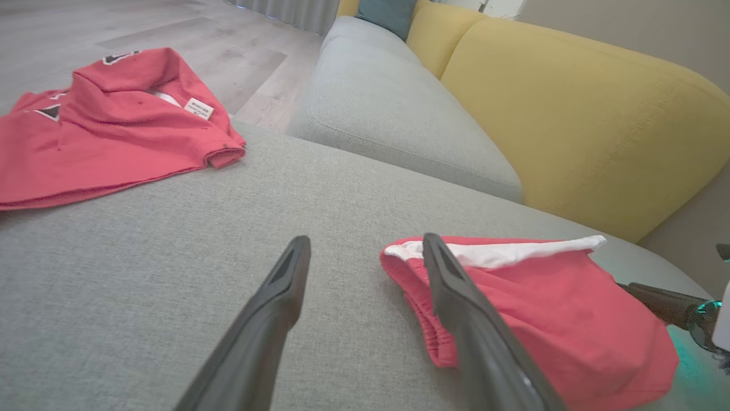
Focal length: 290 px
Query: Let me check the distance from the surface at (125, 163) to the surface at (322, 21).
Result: I'd say 358 centimetres.
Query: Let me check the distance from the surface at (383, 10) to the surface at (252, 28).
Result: I'd say 111 centimetres.
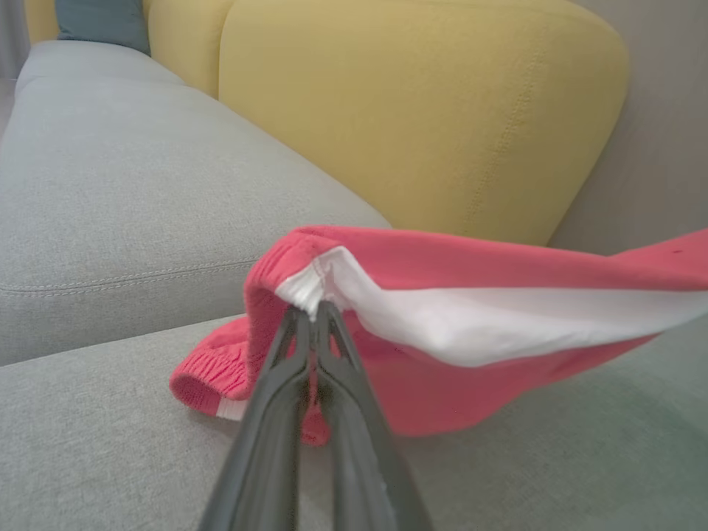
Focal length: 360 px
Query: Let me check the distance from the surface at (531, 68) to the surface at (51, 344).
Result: I'd say 63 centimetres.
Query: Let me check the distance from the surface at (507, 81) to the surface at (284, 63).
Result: I'd say 60 centimetres.
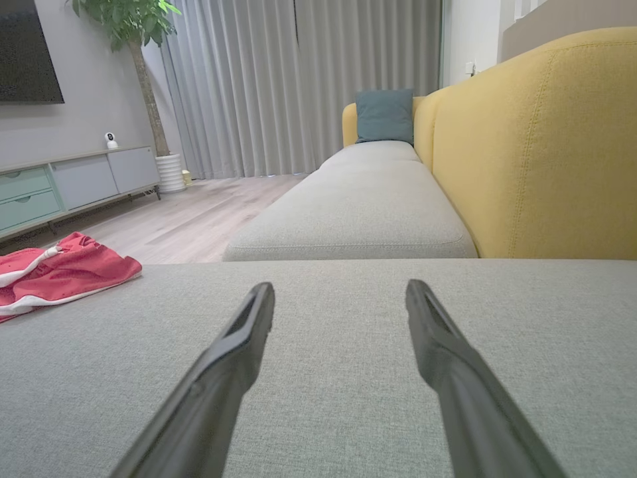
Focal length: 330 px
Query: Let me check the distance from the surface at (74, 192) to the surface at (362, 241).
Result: I'd say 247 centimetres.
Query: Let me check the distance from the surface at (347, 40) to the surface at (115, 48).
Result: I'd say 219 centimetres.
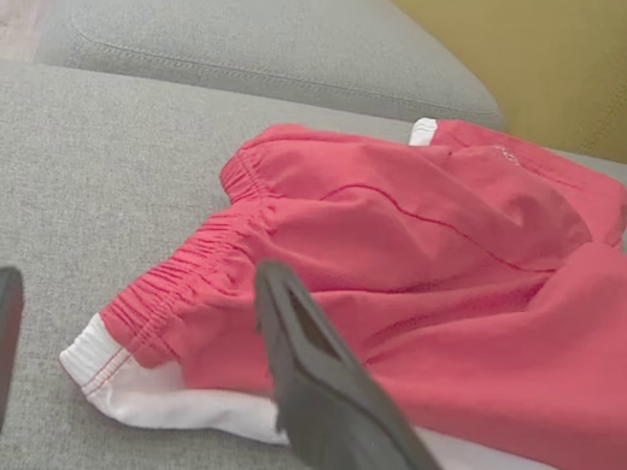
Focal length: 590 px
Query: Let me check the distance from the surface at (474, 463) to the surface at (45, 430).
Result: I'd say 16 centimetres.
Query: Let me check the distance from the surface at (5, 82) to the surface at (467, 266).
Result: I'd say 30 centimetres.
